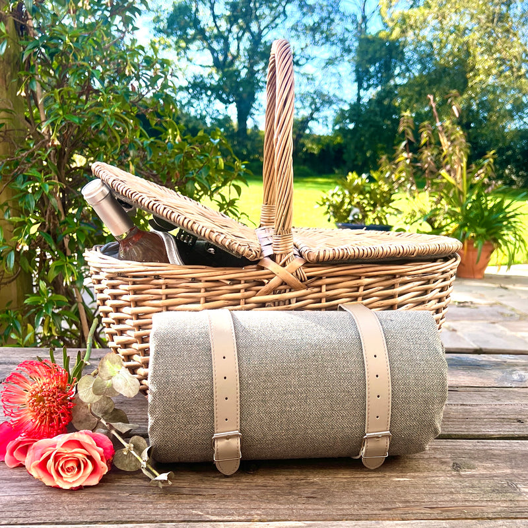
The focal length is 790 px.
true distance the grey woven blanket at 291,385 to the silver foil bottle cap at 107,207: 12in
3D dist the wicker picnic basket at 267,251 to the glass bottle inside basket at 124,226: 7in
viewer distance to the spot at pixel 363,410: 31in
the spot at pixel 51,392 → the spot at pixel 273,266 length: 11in
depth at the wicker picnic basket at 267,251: 35in
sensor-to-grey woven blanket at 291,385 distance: 31in
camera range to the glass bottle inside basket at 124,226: 37in
